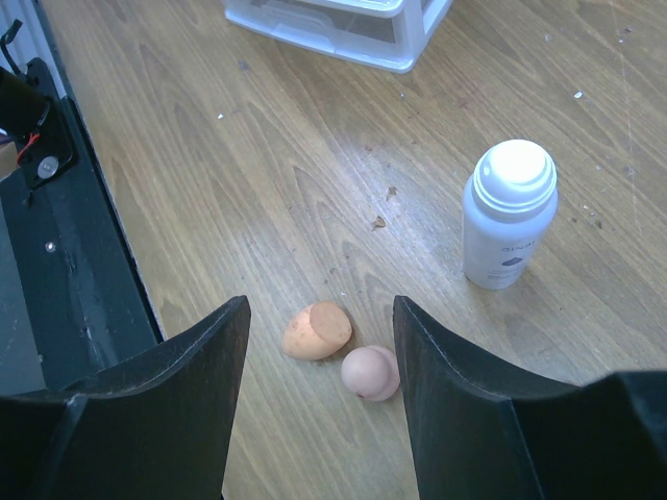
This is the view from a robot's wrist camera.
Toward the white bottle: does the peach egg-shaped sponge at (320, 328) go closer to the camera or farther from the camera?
Closer
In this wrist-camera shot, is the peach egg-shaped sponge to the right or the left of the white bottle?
Left
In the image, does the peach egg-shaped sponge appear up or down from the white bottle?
Down
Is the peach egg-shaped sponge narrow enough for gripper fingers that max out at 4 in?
Yes
